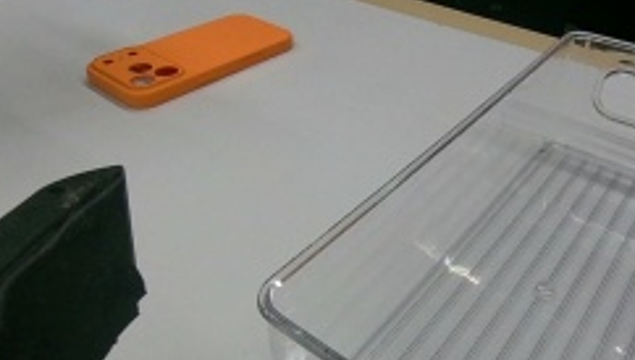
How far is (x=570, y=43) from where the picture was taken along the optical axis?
29.8 centimetres

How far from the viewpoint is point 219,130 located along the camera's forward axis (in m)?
0.36

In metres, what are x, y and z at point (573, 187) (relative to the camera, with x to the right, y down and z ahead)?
(0.143, 0.004, 0.311)

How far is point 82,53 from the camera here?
45.5 cm

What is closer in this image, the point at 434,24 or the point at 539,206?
the point at 539,206

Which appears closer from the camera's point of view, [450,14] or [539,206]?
[539,206]

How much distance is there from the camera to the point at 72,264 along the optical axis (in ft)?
0.23

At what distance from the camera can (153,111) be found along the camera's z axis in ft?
1.26

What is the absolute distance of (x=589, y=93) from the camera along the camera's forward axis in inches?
12.48

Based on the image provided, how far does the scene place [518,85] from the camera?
10.25 inches

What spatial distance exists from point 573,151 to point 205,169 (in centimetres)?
22.0

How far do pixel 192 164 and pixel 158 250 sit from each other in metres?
0.07

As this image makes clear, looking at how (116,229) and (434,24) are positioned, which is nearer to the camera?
(116,229)

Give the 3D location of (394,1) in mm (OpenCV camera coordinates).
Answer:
(86, -197, 614)

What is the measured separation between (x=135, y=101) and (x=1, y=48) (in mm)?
163

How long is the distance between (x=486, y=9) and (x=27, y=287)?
219.4 centimetres

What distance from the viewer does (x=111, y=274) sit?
0.257 ft
